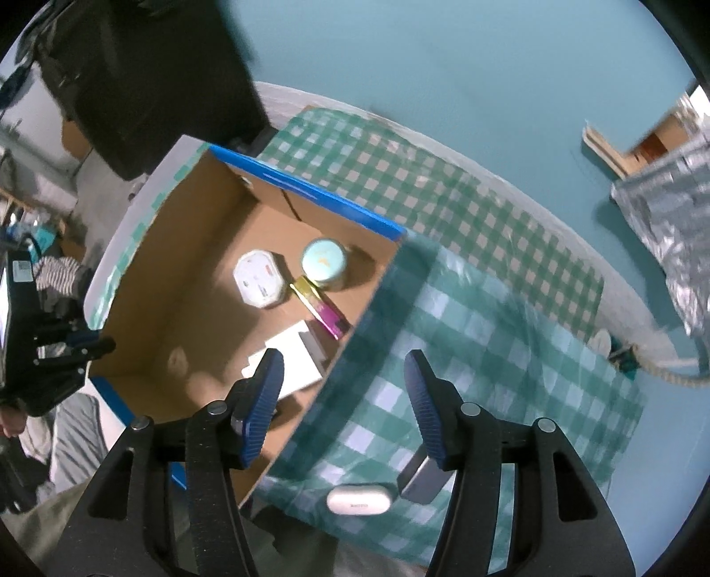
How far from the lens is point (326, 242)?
257mm

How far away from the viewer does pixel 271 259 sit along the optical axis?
0.30m

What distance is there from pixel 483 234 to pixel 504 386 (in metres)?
0.49

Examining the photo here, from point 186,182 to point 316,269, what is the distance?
169mm

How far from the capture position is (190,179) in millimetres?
241

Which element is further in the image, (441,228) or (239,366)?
(441,228)

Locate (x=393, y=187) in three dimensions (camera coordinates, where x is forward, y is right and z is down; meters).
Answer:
(0.705, 0.135, -0.272)

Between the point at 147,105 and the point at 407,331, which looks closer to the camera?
the point at 407,331

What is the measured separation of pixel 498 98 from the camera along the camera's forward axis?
1.349ft

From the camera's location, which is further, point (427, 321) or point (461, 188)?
point (461, 188)

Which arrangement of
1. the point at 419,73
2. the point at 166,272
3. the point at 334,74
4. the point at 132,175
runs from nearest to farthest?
the point at 166,272 < the point at 419,73 < the point at 334,74 < the point at 132,175

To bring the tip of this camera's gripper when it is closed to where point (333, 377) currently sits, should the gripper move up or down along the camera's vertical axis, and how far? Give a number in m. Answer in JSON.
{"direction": "down", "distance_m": 0.064}

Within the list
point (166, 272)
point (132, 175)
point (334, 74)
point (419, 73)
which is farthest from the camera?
point (132, 175)

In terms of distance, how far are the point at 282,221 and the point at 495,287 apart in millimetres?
277

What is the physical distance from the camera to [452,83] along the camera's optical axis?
448 mm

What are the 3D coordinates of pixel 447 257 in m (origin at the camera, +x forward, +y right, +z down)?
(0.308, 0.123, -0.036)

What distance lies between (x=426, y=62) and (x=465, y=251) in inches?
18.77

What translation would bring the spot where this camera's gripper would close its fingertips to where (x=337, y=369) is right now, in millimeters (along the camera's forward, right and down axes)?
(166, -9, 53)

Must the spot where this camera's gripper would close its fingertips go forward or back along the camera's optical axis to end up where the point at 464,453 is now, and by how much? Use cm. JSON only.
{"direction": "back", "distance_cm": 6.9}

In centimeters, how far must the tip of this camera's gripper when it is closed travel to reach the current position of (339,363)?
17.4

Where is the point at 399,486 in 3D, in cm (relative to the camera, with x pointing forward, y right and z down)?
(24.2, 6.2, 22.1)

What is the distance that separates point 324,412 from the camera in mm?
286

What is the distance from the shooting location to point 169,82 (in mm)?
500

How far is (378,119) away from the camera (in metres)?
0.71

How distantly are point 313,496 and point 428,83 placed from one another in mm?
804

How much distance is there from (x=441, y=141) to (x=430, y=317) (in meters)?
0.59

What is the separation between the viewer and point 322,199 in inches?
8.77
